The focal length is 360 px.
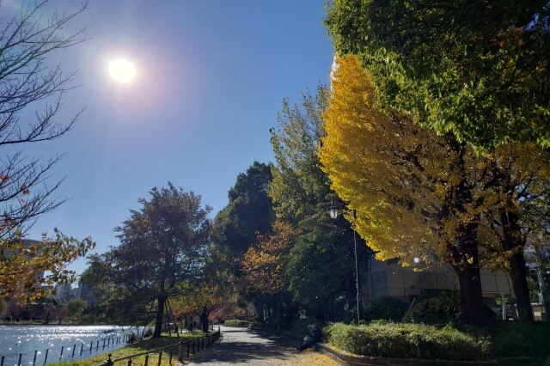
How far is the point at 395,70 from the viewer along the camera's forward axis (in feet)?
23.5

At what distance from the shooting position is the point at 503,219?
42.8 feet

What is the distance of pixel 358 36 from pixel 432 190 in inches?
229

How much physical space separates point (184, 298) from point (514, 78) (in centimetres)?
2874

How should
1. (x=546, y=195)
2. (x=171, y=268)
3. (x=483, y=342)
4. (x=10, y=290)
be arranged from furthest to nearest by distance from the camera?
(x=171, y=268), (x=546, y=195), (x=483, y=342), (x=10, y=290)

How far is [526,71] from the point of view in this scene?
659 centimetres

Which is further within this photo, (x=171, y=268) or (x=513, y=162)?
(x=171, y=268)

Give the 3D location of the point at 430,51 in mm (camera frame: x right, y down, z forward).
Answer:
(2976, -2517, 6914)

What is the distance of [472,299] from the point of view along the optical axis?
38.7 feet

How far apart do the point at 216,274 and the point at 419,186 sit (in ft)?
70.9

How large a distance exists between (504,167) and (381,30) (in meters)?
7.36

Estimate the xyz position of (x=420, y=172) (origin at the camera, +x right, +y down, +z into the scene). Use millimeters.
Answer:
(4490, -331, 11172)

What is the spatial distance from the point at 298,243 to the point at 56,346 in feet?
108

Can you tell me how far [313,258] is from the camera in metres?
23.1

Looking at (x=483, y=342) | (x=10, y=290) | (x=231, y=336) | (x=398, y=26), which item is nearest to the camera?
(x=10, y=290)

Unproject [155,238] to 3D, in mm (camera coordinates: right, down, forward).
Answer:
(-9365, 4330, 28312)

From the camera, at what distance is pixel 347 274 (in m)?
22.8

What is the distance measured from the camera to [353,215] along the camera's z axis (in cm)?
1475

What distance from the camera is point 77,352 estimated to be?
33000mm

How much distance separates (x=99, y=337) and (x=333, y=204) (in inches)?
2273

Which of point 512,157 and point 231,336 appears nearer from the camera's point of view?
point 512,157

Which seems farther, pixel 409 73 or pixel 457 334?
pixel 457 334

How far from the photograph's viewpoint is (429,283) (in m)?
22.3
